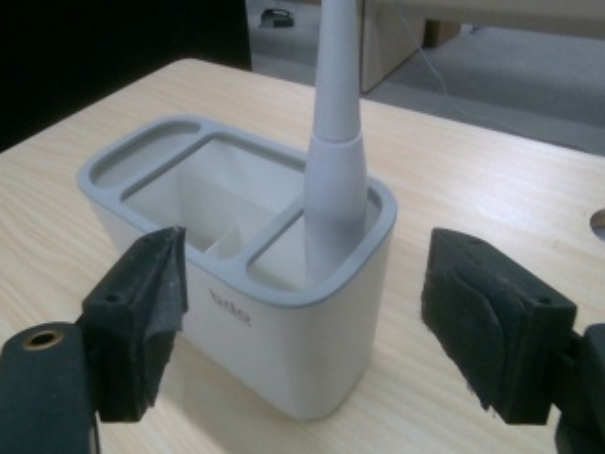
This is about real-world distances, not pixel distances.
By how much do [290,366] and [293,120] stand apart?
32.0cm

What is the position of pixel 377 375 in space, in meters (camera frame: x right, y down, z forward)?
(0.041, 0.083, 0.235)

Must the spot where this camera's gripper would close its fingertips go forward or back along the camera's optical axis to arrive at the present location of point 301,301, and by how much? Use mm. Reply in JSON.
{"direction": "forward", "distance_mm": 22}

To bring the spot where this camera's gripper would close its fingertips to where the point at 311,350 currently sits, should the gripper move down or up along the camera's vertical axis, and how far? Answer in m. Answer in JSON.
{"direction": "down", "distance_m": 0.041}

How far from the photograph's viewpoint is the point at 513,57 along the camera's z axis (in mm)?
1992

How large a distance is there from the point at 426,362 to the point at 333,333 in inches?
4.20

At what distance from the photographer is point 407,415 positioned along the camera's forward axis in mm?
219

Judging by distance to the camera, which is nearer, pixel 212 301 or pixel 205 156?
pixel 212 301

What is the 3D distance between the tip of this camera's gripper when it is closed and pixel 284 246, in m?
0.081

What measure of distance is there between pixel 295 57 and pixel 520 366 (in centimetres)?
225.7

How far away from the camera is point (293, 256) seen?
200mm

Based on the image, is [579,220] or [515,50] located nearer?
[579,220]

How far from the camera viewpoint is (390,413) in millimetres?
220

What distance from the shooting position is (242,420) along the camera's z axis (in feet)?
0.717

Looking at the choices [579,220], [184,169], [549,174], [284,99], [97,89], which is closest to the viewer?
[184,169]

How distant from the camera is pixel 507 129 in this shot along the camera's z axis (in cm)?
157.9

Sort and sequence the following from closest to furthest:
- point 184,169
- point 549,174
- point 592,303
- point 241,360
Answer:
1. point 241,360
2. point 184,169
3. point 592,303
4. point 549,174

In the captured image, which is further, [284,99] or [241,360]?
[284,99]

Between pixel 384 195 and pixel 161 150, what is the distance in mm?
130

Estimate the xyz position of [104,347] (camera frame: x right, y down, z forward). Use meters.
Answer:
(-0.033, 0.020, 0.065)

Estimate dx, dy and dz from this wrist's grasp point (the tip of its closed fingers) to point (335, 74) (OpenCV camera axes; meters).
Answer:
(0.011, -0.052, 0.011)

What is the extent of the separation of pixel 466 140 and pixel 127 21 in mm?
1036

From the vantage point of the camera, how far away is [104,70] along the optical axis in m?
1.048

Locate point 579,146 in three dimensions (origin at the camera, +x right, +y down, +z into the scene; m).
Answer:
(0.946, -0.276, 1.488)

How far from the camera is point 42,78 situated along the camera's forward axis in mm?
905

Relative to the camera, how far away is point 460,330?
0.286 ft

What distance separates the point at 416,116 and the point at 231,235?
256mm
